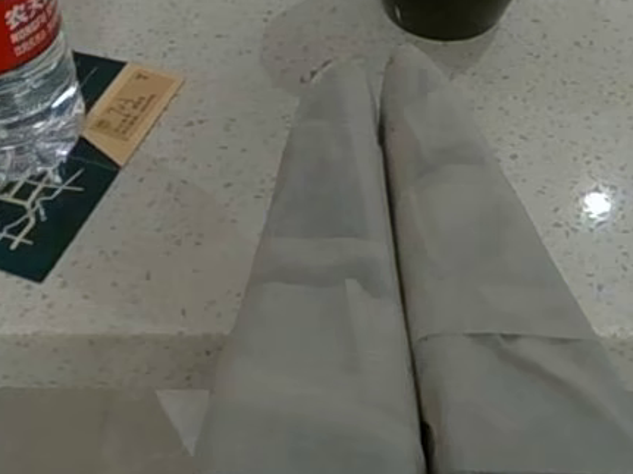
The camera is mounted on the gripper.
Question: At what distance from the camera does the spot at (x=141, y=172) appear? [inches] Tell me briefly.
Answer: Looks like 16.1 inches.

Question: At what distance from the camera does the spot at (x=134, y=358) appear? [inches] Tell me briefly.
Answer: Looks like 14.3 inches.

Question: At what distance from the camera does the spot at (x=113, y=222) appear? [inches] Tell me briefly.
Answer: Looks like 15.4 inches.

Question: At what distance from the camera does the spot at (x=121, y=323) appear? [inches] Tell me briefly.
Answer: Looks like 14.2 inches.

Question: At what distance from the camera does the spot at (x=246, y=213) appear? [inches] Tell me briefly.
Answer: Looks like 15.6 inches.

Question: At what distance from the camera does the spot at (x=103, y=278) appear? [inches] Tell me briefly.
Answer: Looks like 14.7 inches.

Question: Depth of the spot at (x=37, y=74) from the viewer? [inches] Tell me briefly.
Answer: Estimated at 14.4 inches.

